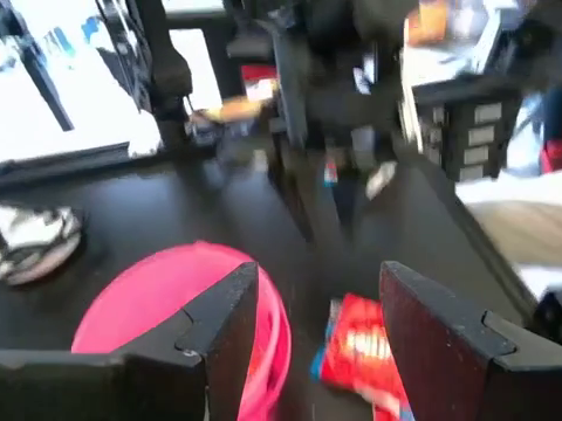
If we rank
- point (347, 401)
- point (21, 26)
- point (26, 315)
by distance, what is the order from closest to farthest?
point (347, 401) → point (26, 315) → point (21, 26)

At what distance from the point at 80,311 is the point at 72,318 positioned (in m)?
0.011

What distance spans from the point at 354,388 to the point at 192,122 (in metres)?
0.497

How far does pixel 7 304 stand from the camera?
45.0 centimetres

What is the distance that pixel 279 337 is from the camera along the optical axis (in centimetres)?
26.6

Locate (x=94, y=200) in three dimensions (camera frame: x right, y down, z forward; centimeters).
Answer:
(-29.4, -1.6, 58.7)

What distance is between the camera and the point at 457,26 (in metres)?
2.834

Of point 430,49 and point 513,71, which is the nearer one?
point 513,71

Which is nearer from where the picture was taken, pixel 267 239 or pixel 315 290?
pixel 315 290

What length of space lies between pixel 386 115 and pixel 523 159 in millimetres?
1725

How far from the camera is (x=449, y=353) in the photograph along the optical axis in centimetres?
6.7

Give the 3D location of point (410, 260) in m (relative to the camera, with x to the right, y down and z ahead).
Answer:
(0.143, 0.055, 0.422)

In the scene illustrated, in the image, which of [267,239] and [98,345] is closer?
[98,345]

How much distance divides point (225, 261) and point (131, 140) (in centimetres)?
45.8

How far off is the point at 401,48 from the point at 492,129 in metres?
0.240

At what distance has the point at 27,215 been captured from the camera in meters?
0.511

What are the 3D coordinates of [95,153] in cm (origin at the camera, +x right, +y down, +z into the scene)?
(-33.7, -10.3, 67.7)

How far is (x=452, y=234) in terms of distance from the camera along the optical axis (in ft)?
1.447

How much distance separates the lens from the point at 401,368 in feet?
0.291

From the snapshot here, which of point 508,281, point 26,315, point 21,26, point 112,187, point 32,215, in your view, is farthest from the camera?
point 21,26

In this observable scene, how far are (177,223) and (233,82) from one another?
1.680 ft

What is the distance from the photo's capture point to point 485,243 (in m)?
0.423

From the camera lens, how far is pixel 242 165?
0.966 feet
